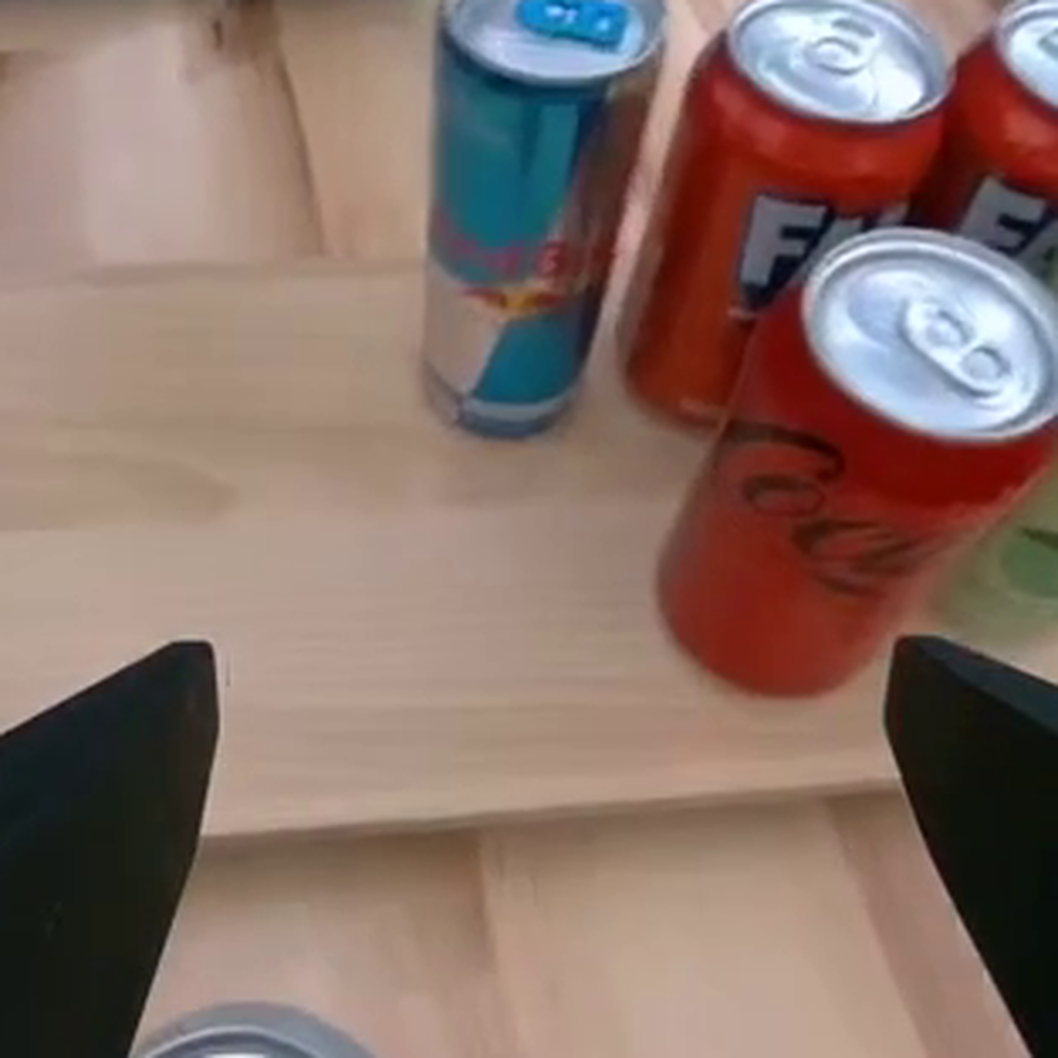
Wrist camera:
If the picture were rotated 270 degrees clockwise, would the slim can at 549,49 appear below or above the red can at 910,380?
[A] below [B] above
[A] below

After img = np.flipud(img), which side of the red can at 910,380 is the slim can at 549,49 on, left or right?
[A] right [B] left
[B] left

